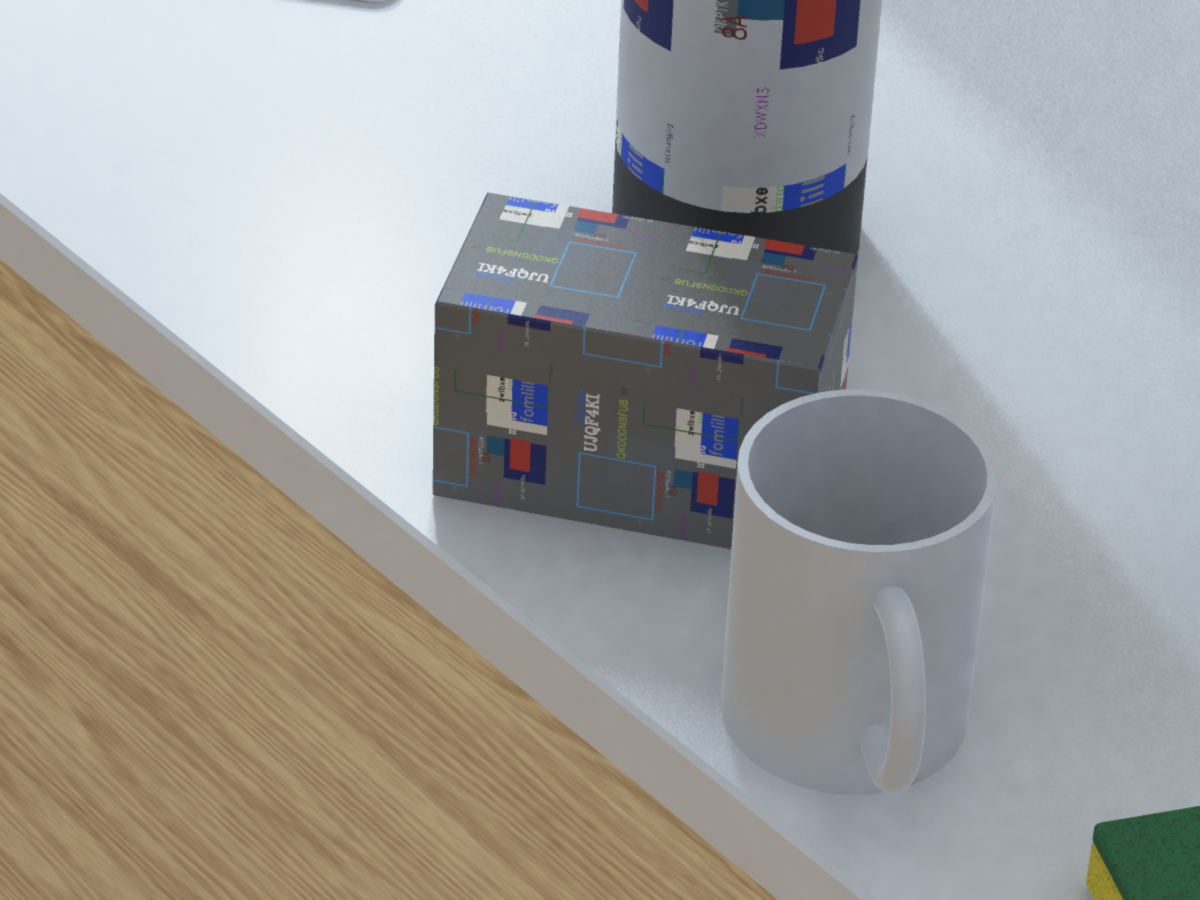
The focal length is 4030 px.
Estimate the distance between the camera and the box located at [623, 362].
Answer:
Approx. 1.25 m.
I'd like the distance from the camera to point [333, 822].
Answer:
Approx. 2.18 m.
distance camera point [70, 114]
Answer:
Approx. 1.47 m.
Work out how far point [634, 50] is from the camera's viewpoint.
Answer:
Approx. 1.35 m.
Give the 3D distance separating the box located at [623, 362] and point [634, 50].
Answer:
Approx. 0.15 m.
